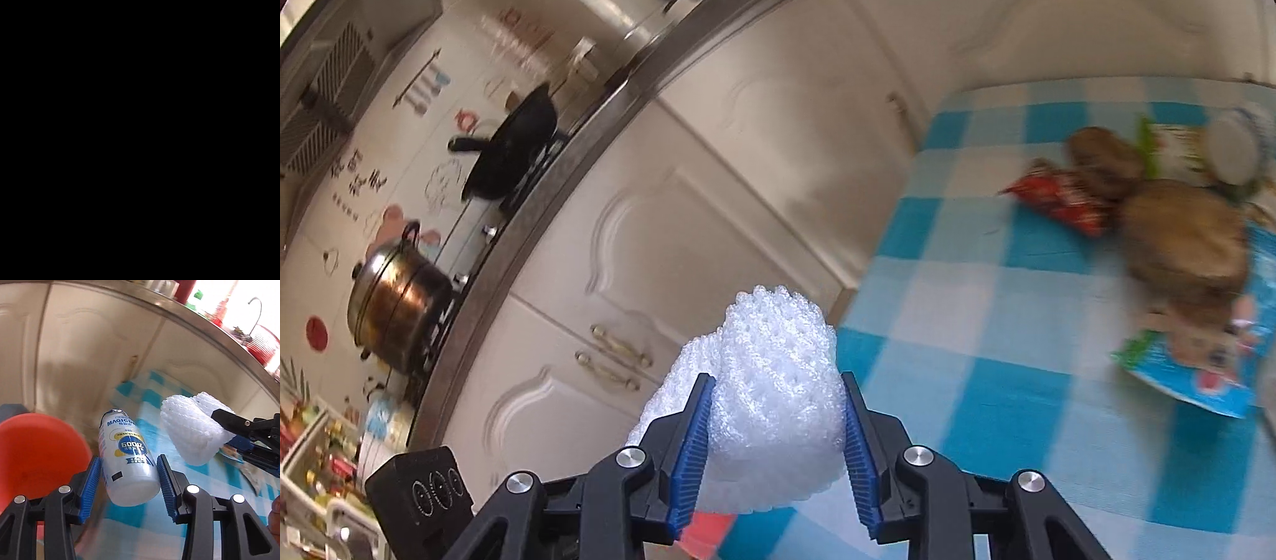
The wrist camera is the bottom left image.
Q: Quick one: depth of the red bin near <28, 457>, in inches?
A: 12.5in.
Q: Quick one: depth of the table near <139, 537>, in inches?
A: 5.2in.
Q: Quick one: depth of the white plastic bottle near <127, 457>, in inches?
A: 4.2in.
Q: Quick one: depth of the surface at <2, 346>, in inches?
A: 12.3in.
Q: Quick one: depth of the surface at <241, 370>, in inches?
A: 16.8in.
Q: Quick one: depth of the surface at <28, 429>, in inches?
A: 10.4in.
